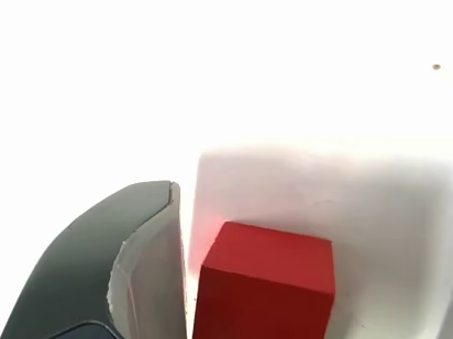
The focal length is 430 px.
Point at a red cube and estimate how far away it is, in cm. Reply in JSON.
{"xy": [266, 296], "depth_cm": 12.5}
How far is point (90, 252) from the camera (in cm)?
8.8
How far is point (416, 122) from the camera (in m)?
0.136
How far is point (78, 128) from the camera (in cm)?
17.3
